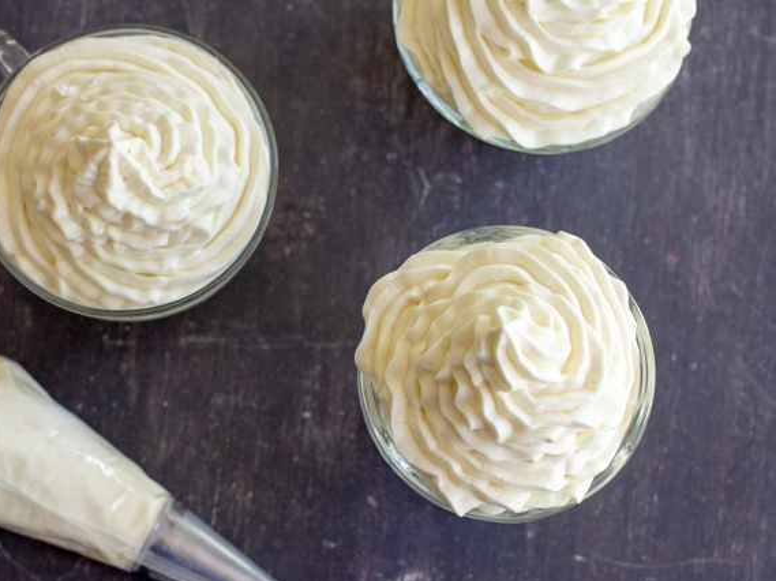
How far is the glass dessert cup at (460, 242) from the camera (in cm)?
61.5
